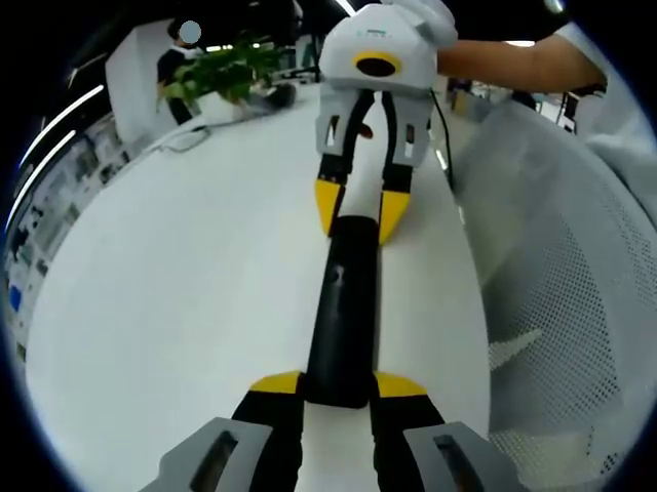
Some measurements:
Along the viewing direction, how far away is the white table at (185, 277) (cm)? Tell me briefly. Answer: 17.5 cm.
I need to know if the spot at pixel (304, 146) is closer than 27 cm to the camera. True or false? Answer: False
Give the depth of the spot at pixel (293, 358) relative to the camera. Use cm. Tell me briefly. Answer: Somewhere near 13.5 cm.
What's the distance from my viewpoint to the spot at pixel (244, 177) (cm)? Tell me briefly. Answer: I'd say 28.0 cm.
Which has the larger depth value, the spot at pixel (329, 353) or the spot at pixel (154, 286)? Tell me briefly. Answer: I'd go with the spot at pixel (154, 286).
I'd like the distance from the camera to the spot at pixel (329, 372). Use cm. Tell me briefly. Answer: It's about 11.0 cm away.
